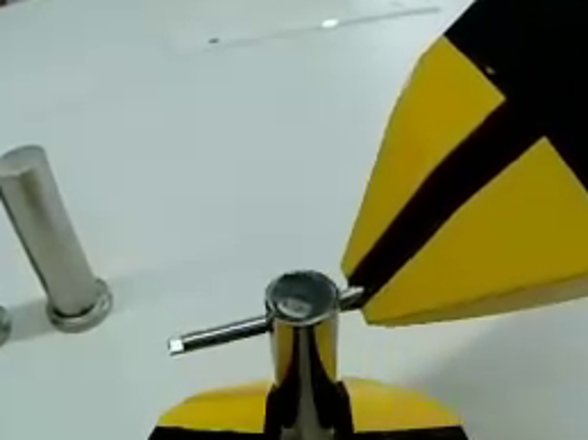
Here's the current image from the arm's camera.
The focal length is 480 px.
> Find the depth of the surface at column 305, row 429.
Maybe 107mm.
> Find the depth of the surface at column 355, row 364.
Maybe 146mm.
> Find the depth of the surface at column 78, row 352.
Maybe 151mm.
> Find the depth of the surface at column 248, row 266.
Maybe 183mm.
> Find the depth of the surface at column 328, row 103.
Maybe 292mm.
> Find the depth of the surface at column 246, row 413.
Maybe 90mm.
